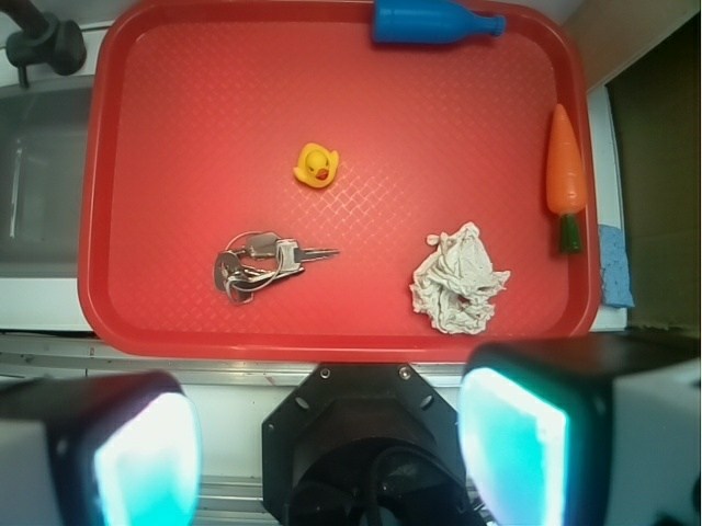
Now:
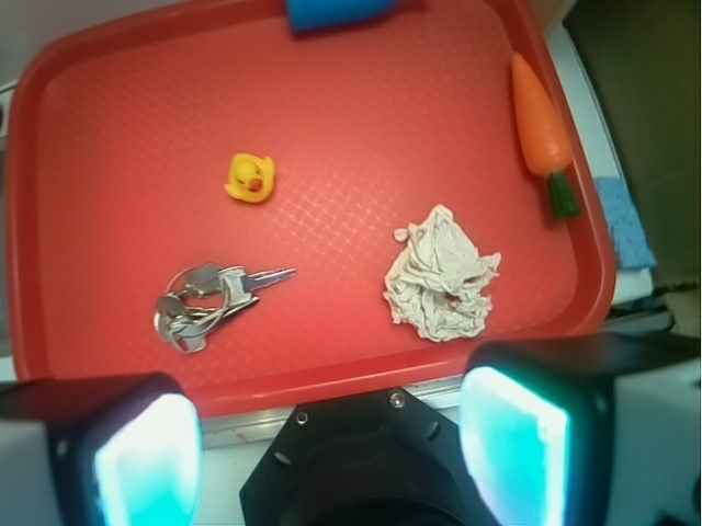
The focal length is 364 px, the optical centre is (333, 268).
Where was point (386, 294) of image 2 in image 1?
[412, 286]
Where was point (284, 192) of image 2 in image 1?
[341, 183]
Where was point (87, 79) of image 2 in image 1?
[178, 41]
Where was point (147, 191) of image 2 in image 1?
[221, 157]
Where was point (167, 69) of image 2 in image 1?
[255, 50]
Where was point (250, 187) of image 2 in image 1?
[318, 175]
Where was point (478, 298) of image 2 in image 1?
[485, 304]
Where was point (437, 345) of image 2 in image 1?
[443, 336]
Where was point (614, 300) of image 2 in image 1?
[592, 328]
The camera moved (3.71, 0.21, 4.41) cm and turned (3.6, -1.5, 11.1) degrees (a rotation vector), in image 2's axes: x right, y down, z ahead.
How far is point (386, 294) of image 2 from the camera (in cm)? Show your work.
Match in image 1: (412, 286)
Lens distortion: small
Corrected for the turn = (412, 286) rotated by (-3.6, 1.5, -11.1) degrees = (427, 292)
Parallax in x = 427 − 386 = 41 px
Pixels from centre = 427 − 333 = 94 px
Depth = (focal length × move right − pixels from centre × move ahead) / parallax = (364 × 3.71 − 94 × 4.41) / 41 = (1350.44 − 414.54) / 41 = 935.9 / 41 = 22.8 cm
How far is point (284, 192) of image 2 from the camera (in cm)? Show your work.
Match in image 1: (341, 183)
Lens distortion: small
Corrected for the turn = (341, 183) rotated by (-3.6, 1.5, -11.1) degrees = (336, 206)
Parallax in x = 336 − 284 = 52 px
Pixels from centre = 336 − 333 = 3 px
Depth = (focal length × move right − pixels from centre × move ahead) / parallax = (364 × 3.71 − 3 × 4.41) / 52 = (1350.44 − 13.23) / 52 = 1337.21 / 52 = 25.7 cm
